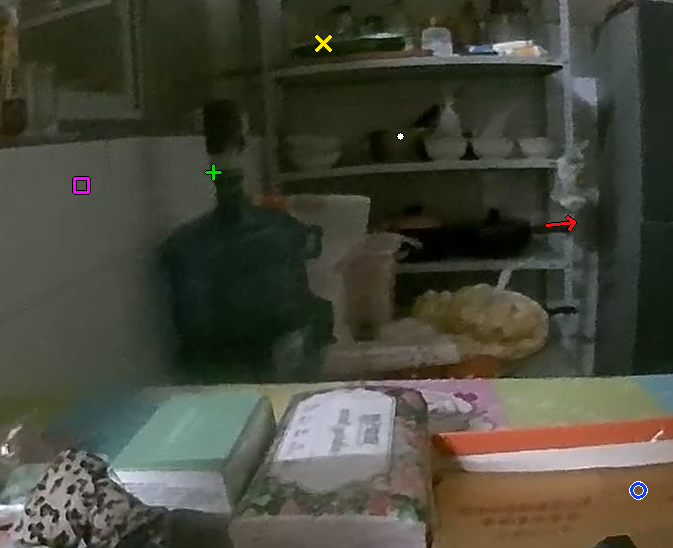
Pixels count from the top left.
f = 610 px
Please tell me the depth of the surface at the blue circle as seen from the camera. Its depth is about 309 mm.
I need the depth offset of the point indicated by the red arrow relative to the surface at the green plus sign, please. By about 901 mm.
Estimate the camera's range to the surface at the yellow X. 1980 mm.
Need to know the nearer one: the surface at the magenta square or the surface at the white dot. the surface at the magenta square
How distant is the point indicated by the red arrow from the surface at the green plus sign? It comes to 1376 mm.
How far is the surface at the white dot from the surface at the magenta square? 1447 mm
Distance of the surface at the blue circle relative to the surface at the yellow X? I'd say 1916 mm.
